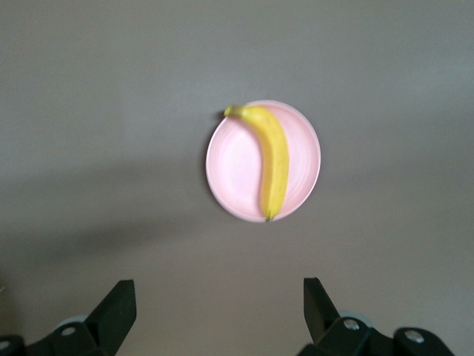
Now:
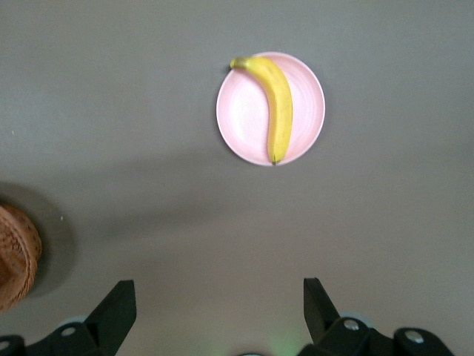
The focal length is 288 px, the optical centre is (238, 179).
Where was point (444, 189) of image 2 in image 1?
[426, 240]
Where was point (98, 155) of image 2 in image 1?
[58, 209]
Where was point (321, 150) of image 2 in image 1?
[313, 203]
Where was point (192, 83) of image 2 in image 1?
[179, 129]
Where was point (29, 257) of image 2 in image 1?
out of view
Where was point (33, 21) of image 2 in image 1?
out of view
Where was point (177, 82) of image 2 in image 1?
[161, 127]
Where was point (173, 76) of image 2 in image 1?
[157, 121]
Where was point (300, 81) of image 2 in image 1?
[295, 133]
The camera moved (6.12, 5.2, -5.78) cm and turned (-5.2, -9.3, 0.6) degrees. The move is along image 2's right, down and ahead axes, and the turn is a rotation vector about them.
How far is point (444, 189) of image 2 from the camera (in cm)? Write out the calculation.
Same point in image 1: (426, 240)
Lens distortion: small
With the camera's turn undone = (426, 240) rotated by (5.2, 9.3, -0.6) degrees = (498, 217)
Parallax in x = 498 - 444 = 54 px
Pixels from centre = 498 - 238 = 260 px
Depth = (focal length * move right - pixels from centre * move ahead) / parallax = (288 * 6.12 - 260 * (-5.78)) / 54 = (1762.56 - (-1502.8)) / 54 = 3265.36 / 54 = 60.5 cm
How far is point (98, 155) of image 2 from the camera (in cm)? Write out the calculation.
Same point in image 1: (58, 209)
Lens distortion: small
With the camera's turn undone = (58, 209) rotated by (5.2, 9.3, -0.6) degrees = (118, 183)
Parallax in y = 183 - 155 = 28 px
Pixels from centre = 183 - 179 = 4 px
Depth = (focal length * move down - pixels from centre * move ahead) / parallax = (288 * 5.2 - 4 * (-5.78)) / 28 = (1497.6 - (-23.12)) / 28 = 1520.72 / 28 = 54.3 cm
